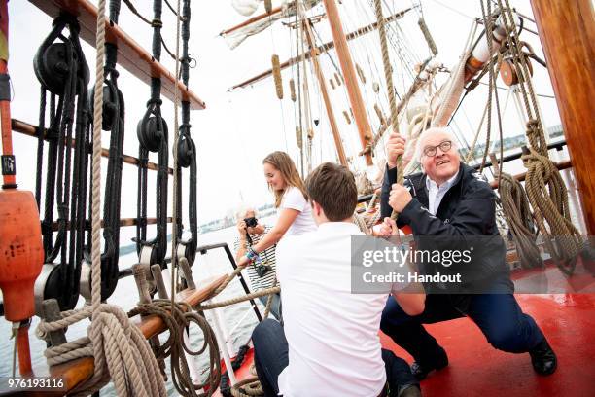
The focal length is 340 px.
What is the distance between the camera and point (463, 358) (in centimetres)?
170

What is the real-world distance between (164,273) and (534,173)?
2.19m

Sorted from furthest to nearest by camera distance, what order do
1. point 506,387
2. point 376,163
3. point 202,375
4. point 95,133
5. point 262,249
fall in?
point 376,163, point 202,375, point 262,249, point 506,387, point 95,133

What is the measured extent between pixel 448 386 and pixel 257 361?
853mm

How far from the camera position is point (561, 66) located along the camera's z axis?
1.45 metres

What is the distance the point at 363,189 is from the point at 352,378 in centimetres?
1053

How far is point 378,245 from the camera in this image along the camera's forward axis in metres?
1.22

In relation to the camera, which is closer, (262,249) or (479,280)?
(479,280)

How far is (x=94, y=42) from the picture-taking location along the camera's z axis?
151 centimetres

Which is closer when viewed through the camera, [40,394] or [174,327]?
[40,394]

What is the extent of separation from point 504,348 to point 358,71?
1089 centimetres

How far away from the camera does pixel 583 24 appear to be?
1.39 metres

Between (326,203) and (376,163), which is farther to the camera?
(376,163)

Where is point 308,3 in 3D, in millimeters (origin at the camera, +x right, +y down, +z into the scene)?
(386, -6726, 11742)

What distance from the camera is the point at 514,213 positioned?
2139 millimetres

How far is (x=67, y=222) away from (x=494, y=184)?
2.78 m

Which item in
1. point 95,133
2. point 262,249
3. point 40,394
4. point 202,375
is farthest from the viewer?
point 202,375

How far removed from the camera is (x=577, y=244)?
6.36 feet

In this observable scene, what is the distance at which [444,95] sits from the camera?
16.7 feet

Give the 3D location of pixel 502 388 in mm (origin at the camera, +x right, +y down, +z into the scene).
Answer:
(834, 774, 1387)

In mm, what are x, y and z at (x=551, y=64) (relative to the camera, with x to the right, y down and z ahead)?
(1115, -586, 1492)

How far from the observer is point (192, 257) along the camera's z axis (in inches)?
85.4

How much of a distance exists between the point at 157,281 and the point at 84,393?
2.13ft
